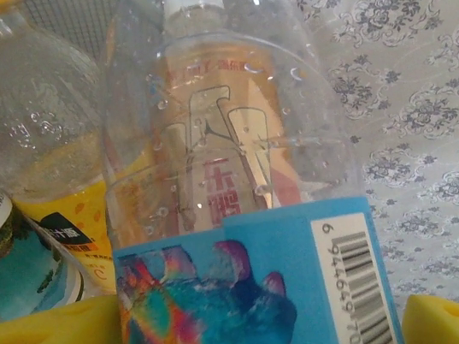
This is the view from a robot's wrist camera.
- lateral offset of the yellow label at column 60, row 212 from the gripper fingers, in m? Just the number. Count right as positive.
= -0.08
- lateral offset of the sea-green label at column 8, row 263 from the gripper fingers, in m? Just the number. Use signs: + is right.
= -0.09
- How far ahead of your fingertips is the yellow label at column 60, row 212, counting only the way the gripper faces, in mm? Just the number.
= 45
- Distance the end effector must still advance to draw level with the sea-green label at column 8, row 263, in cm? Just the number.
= 3
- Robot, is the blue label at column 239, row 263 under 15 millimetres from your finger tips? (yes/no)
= No.
